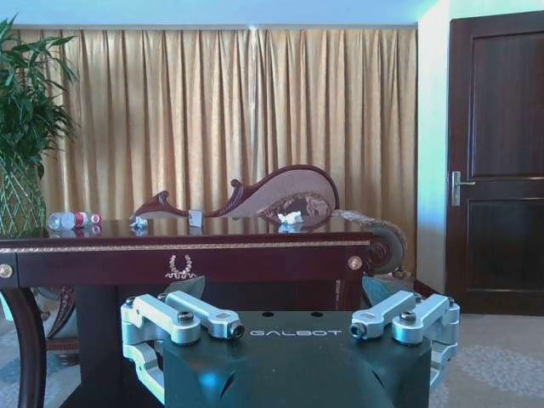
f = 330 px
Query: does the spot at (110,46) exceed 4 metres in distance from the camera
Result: No.
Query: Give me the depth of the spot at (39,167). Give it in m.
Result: 2.56 metres.
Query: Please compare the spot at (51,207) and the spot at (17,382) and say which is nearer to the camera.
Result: The spot at (17,382).
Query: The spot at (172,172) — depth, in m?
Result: 3.10 metres.
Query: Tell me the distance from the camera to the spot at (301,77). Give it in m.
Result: 3.09 metres.
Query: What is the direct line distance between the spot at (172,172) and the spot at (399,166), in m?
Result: 2.15 metres.
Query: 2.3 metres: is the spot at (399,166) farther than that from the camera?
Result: Yes.
